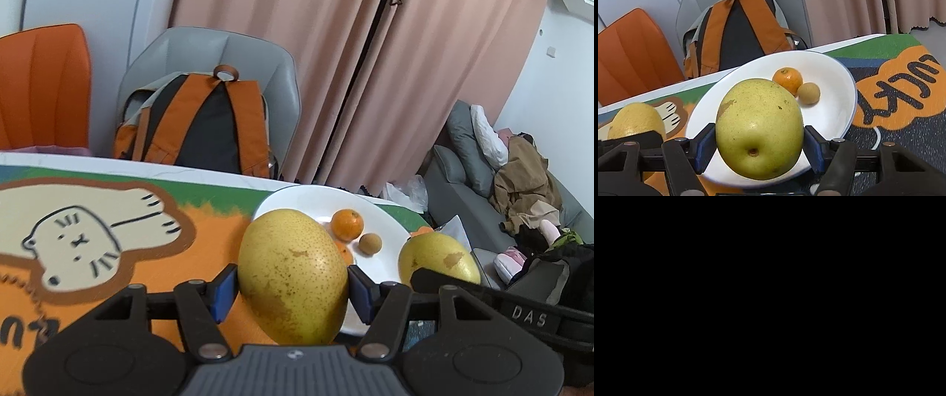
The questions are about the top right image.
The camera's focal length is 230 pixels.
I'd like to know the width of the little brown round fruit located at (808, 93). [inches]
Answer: 1.1 in
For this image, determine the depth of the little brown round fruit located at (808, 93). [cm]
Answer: 26.8 cm
